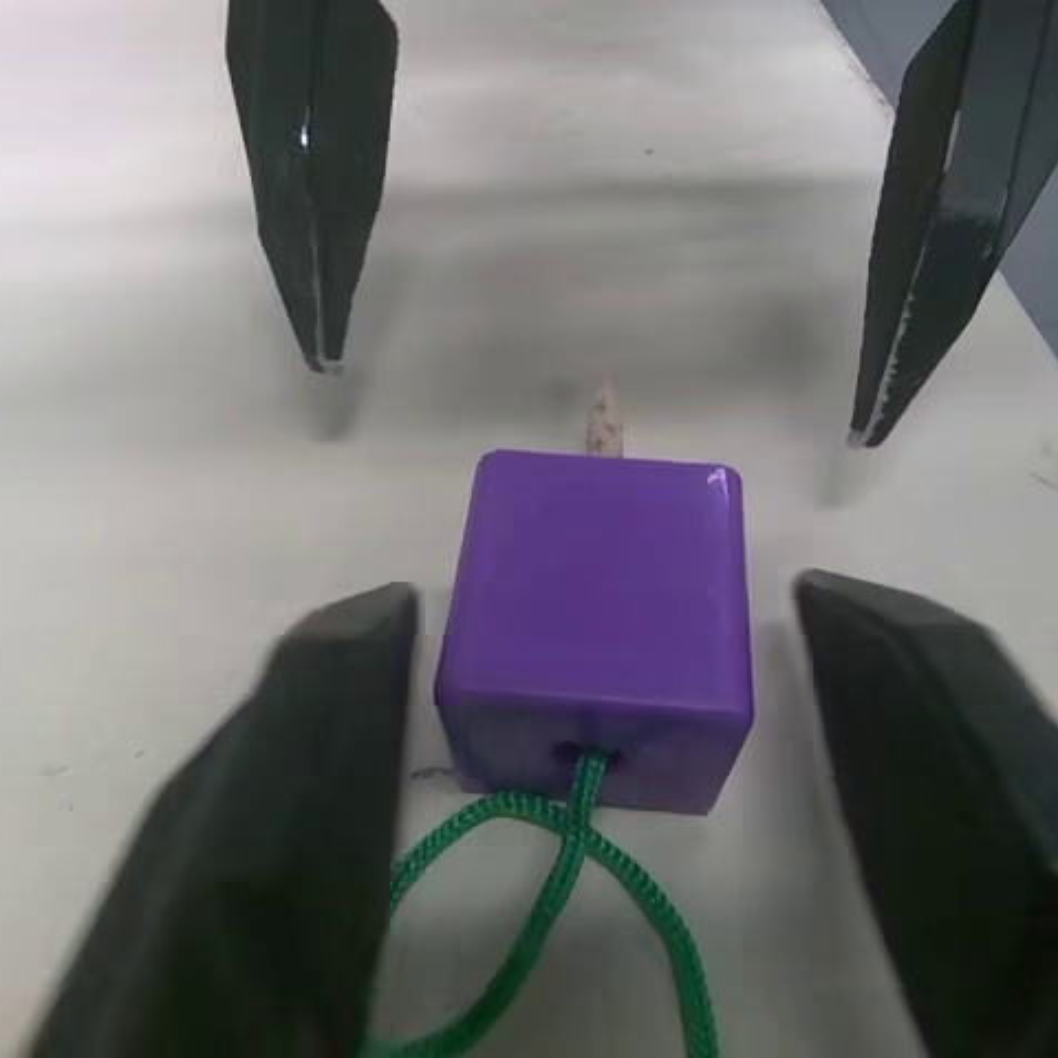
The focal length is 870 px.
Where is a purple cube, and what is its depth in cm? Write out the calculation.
Location: (598, 627)
Edge pixels: (448, 619), (747, 642)
Apparent span = sqrt((747 - 448)^2 + (642 - 619)^2) = 300 px
Physical span: about 2.9 cm
Depth = focal length * physical span / apparent span = 870 * 2.9 / 300 = 8.4 cm
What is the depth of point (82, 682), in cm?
10.8
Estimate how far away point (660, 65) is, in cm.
19.6
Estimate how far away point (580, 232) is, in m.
0.159
